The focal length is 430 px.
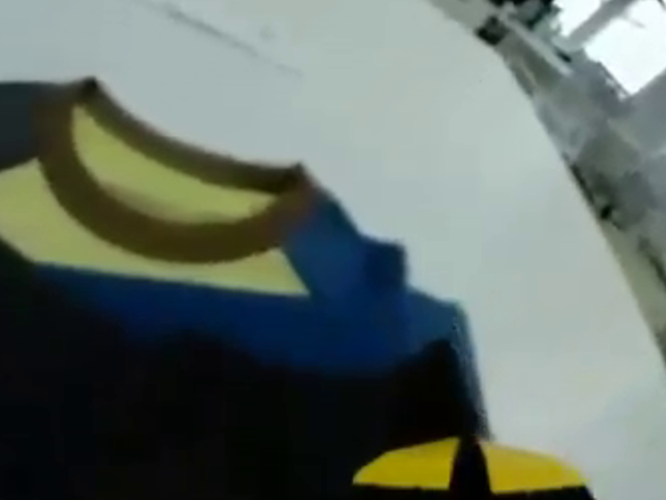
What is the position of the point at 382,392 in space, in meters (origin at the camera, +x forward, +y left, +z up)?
(0.166, -0.018, -0.058)

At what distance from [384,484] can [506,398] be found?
14.8 centimetres

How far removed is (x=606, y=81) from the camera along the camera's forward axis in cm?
171.2

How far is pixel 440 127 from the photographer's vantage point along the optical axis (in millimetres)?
382

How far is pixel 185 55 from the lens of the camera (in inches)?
9.34

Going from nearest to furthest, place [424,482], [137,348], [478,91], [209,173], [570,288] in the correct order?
[424,482], [137,348], [209,173], [570,288], [478,91]

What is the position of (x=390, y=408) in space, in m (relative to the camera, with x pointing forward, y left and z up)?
(0.159, -0.020, -0.062)

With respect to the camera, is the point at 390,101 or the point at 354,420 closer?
the point at 354,420

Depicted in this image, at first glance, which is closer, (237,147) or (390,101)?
(237,147)

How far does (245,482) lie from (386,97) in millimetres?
321

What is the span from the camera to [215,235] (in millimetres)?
173

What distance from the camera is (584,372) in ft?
0.850

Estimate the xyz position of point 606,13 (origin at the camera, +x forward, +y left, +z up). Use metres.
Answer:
(4.740, -3.815, 3.730)

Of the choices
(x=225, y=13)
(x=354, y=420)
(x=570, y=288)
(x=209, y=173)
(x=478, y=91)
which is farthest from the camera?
(x=478, y=91)

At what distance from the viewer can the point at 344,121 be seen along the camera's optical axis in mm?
291

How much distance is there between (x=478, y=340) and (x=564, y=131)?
206.2 centimetres

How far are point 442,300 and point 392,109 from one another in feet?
0.639

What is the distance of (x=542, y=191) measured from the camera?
0.446m

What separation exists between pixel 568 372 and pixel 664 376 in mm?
220

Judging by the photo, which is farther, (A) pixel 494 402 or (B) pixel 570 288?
(B) pixel 570 288

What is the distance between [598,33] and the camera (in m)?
4.870

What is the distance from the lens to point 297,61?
0.309 metres

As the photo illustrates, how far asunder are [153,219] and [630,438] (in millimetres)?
336
